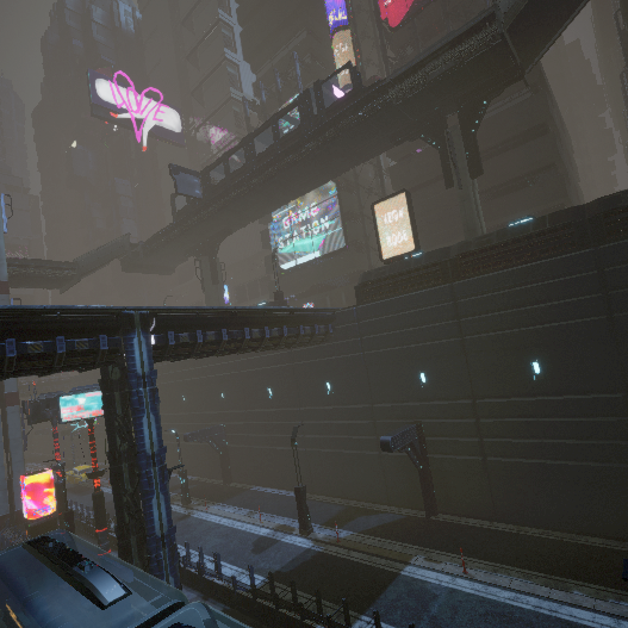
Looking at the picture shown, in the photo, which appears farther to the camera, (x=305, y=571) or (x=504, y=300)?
(x=504, y=300)

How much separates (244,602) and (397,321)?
14.9m

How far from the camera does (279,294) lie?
103ft

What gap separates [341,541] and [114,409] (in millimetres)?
12486

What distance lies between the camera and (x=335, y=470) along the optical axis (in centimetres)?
2470

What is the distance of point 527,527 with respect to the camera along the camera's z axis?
17341 millimetres

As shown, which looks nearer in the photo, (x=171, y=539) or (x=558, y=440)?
(x=171, y=539)

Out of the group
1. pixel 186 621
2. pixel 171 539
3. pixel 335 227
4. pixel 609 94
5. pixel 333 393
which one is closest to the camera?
pixel 186 621

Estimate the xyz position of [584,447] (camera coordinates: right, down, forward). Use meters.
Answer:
(11.41, 5.67, 15.97)

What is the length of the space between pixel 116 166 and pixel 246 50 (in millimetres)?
44711

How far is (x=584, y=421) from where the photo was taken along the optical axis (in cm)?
1598

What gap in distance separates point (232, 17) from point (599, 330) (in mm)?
66451

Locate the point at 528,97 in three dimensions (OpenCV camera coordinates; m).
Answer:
(15.40, -15.50, 28.18)

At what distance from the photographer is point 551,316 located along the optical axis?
1678cm

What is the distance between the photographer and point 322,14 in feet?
140

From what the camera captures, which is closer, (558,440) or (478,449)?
(558,440)

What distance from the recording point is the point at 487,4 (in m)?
27.3

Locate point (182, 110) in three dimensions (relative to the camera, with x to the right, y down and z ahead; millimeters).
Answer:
(-21198, -32739, 62835)

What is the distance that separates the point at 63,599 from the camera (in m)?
11.1

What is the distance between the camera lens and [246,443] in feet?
99.1

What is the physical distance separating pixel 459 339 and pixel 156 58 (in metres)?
75.0

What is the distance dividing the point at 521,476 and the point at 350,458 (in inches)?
381

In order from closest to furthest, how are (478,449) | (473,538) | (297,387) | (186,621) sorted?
(186,621) < (473,538) < (478,449) < (297,387)
